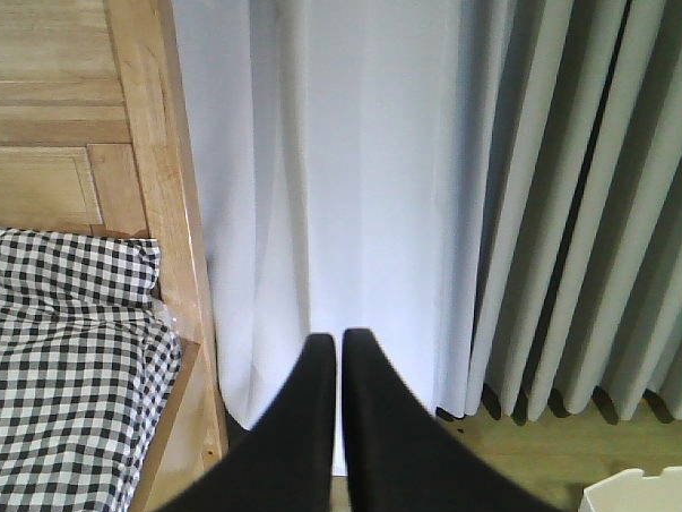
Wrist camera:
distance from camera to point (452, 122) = 85 cm
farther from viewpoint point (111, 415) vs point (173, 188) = Point (173, 188)
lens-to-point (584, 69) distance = 90 cm
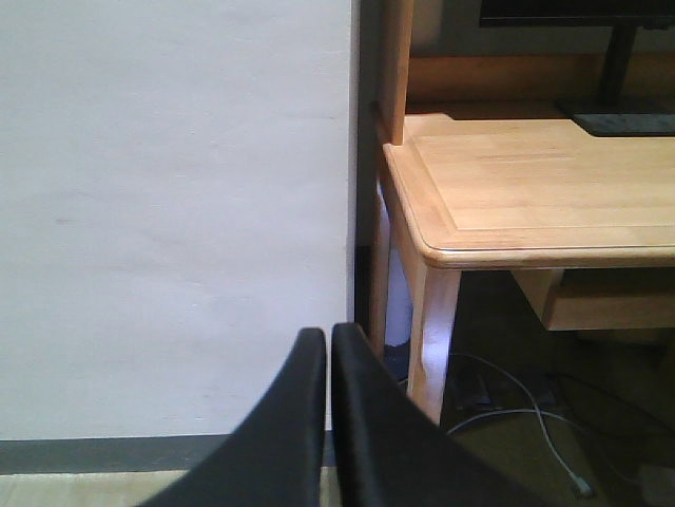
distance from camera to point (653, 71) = 95 cm
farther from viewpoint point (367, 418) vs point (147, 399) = Point (147, 399)
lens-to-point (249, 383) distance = 100 cm
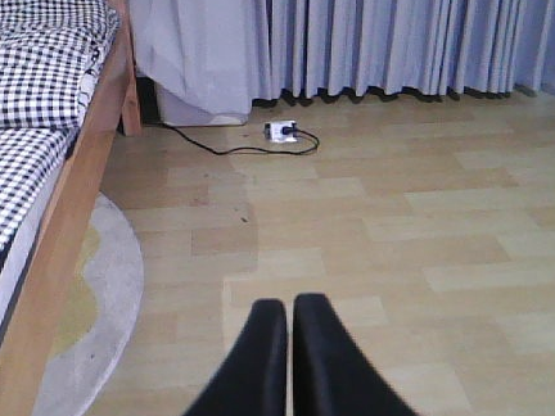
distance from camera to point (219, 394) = 9 cm
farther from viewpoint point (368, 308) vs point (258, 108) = Point (258, 108)
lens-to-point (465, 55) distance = 239 cm
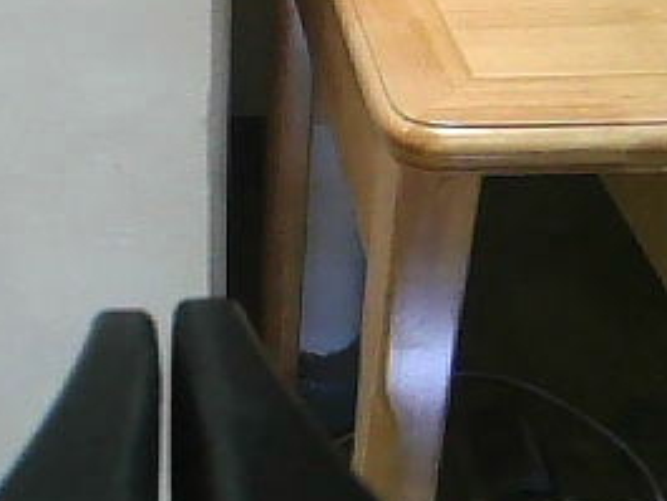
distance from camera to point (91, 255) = 91 cm
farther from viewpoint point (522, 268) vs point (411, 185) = Point (522, 268)
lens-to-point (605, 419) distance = 146 cm
